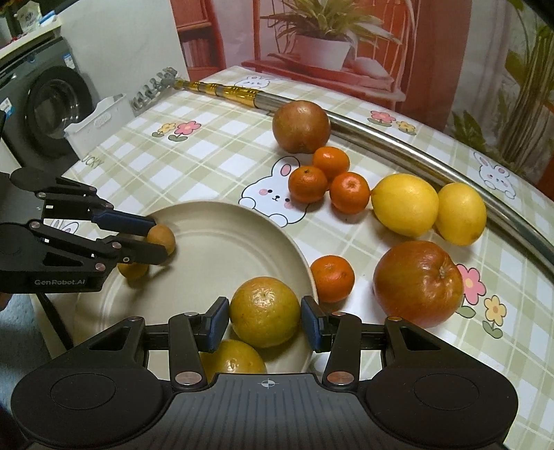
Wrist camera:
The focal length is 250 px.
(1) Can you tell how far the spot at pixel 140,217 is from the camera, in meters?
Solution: Around 0.209 m.
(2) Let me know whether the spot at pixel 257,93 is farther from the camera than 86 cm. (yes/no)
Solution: No.
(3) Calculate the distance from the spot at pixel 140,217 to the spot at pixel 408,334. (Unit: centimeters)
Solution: Around 21.4 cm.
